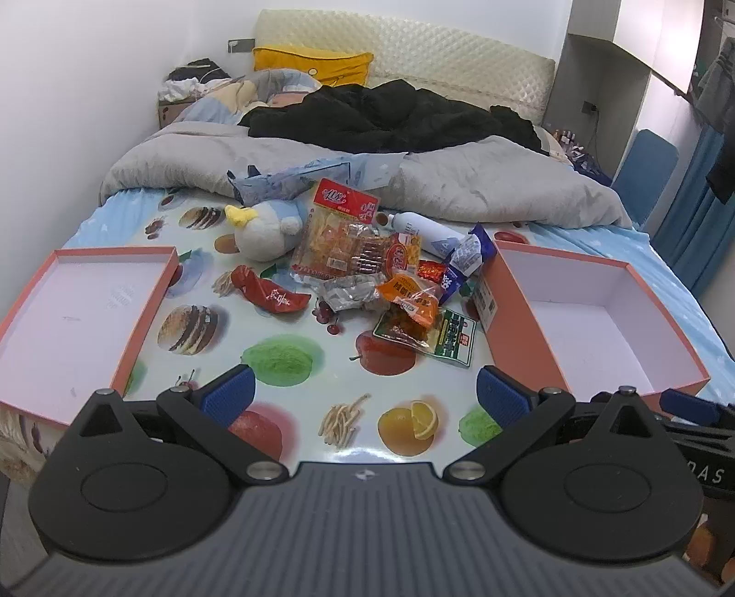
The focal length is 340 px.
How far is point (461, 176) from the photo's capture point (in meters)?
0.80

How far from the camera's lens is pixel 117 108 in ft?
3.47

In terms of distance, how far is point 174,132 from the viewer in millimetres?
871

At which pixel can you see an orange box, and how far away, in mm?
[592, 316], 577 mm

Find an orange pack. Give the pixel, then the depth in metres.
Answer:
(410, 299), 0.489 metres

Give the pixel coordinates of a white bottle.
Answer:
[421, 232]

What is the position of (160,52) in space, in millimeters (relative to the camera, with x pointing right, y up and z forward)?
(-1089, 1242, 1235)

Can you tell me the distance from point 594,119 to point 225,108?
2.18 metres

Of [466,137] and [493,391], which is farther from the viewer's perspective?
[466,137]

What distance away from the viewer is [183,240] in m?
0.58

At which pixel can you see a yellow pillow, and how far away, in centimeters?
(312, 66), 152.4 centimeters

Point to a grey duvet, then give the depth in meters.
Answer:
(459, 183), 0.783 meters

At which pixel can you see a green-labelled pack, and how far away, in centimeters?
(432, 332), 49.5 centimeters

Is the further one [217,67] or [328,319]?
[217,67]

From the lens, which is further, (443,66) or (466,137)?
(443,66)

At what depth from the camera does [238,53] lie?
162.1 cm

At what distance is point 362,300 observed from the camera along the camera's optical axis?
19.60 inches

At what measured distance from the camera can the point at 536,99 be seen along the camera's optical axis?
1724 mm

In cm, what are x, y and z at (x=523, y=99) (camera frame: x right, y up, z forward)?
(96.1, 116.1, 172.5)

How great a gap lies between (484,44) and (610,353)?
1863 millimetres

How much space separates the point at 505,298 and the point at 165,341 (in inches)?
18.66

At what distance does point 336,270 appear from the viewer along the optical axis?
53.9 centimetres

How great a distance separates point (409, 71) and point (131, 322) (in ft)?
6.14
